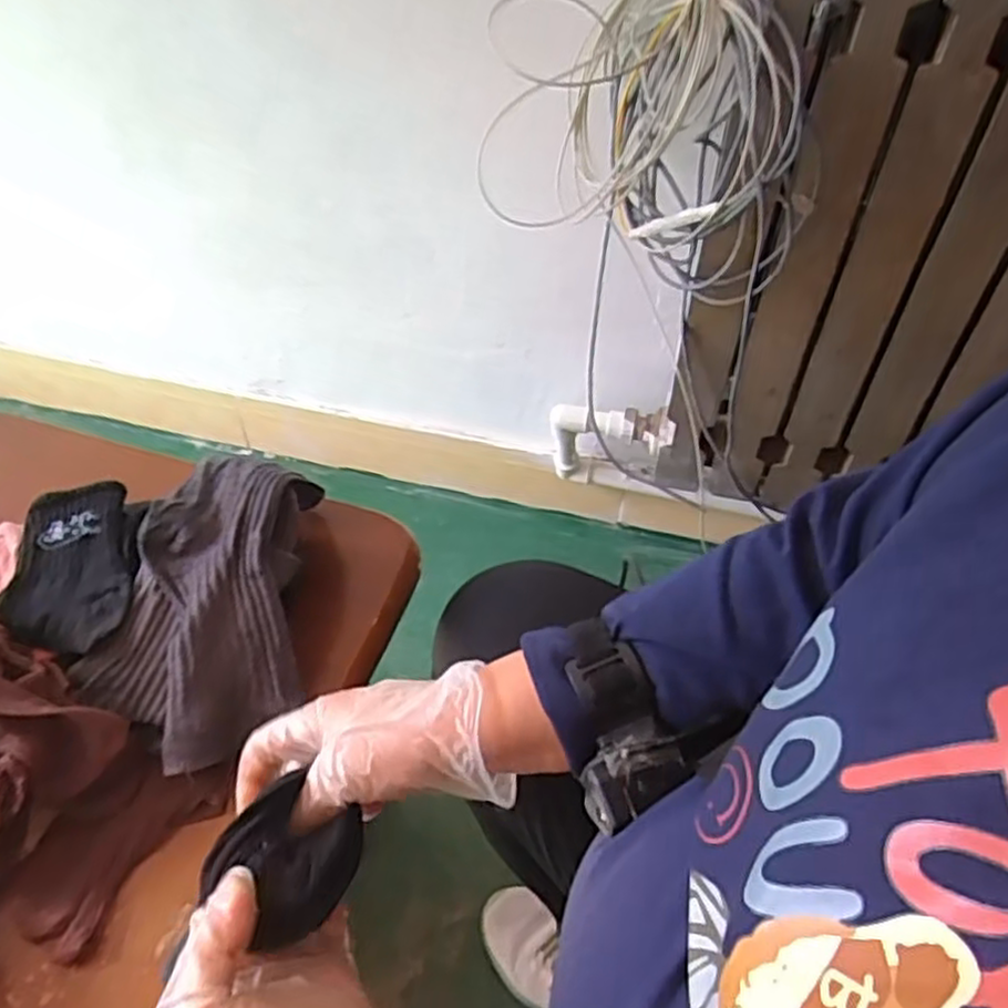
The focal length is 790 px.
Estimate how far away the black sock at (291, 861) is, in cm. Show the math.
Opposite edges: (363, 817), (249, 948)
Real size ~ 8.4 cm
Size in pixels = sqrt((363 - 249)**2 + (948 - 817)**2) = 174 px
Depth = focal length * real size / size in pixels = 790 * 8.4 / 174 = 38.1 cm
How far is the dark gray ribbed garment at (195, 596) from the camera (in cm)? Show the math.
Opposite edges: (309, 480), (166, 776)
Real size ~ 21.9 cm
Size in pixels = sqrt((309 - 166)**2 + (776 - 480)**2) = 329 px
Depth = focal length * real size / size in pixels = 790 * 21.9 / 329 = 52.6 cm
